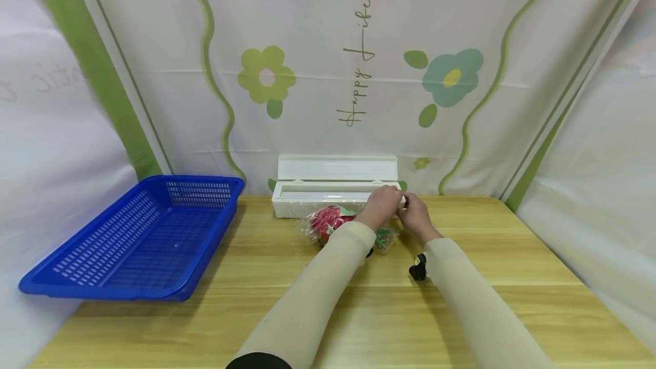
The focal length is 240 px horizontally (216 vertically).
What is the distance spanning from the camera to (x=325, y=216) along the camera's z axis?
0.517m

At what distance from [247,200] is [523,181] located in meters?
0.794

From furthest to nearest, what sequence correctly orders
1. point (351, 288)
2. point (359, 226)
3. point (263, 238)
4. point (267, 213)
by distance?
point (267, 213), point (263, 238), point (351, 288), point (359, 226)

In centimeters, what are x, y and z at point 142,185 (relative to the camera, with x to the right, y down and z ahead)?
(-46.5, 0.2, 59.5)

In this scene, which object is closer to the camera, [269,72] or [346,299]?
[346,299]

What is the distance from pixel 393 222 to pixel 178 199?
0.596 metres

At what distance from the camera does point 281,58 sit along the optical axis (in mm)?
510

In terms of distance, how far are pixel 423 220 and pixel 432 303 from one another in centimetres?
18.1

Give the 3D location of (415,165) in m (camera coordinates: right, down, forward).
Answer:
(0.255, -0.063, 0.701)

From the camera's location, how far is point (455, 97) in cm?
56.3

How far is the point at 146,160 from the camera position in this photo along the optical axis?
61.3 centimetres

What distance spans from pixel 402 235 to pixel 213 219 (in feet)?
1.654

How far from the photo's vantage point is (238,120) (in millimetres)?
596

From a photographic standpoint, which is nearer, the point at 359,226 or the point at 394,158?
the point at 359,226

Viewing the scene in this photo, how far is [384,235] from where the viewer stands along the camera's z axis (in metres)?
0.591

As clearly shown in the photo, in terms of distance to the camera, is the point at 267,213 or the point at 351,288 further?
the point at 267,213

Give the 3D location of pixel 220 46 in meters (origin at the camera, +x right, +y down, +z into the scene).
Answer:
(-0.224, -0.318, 0.491)

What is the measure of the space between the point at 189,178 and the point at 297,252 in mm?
364

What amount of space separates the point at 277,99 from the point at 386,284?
1.709 feet

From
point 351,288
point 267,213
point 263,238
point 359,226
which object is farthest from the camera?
point 267,213

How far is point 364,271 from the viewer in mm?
519

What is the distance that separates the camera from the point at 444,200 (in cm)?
74.1

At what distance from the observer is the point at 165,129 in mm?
611
